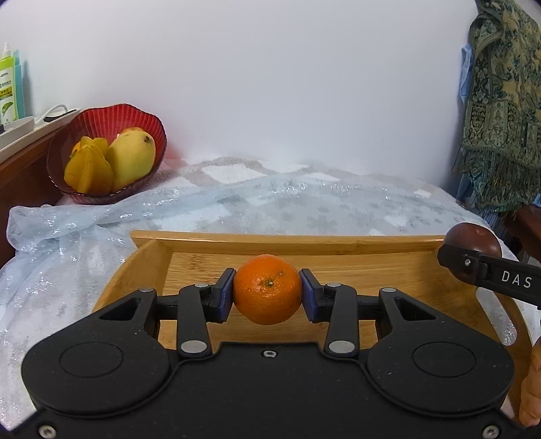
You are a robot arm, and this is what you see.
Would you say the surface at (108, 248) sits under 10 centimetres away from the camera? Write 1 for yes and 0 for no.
0
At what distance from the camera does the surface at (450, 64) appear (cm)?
42.3 centimetres
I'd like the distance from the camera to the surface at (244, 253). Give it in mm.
238 millimetres
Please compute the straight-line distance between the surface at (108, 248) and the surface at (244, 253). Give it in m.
0.150 metres
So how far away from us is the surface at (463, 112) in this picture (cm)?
46.6 centimetres
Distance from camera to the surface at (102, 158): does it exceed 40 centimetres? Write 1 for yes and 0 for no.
0
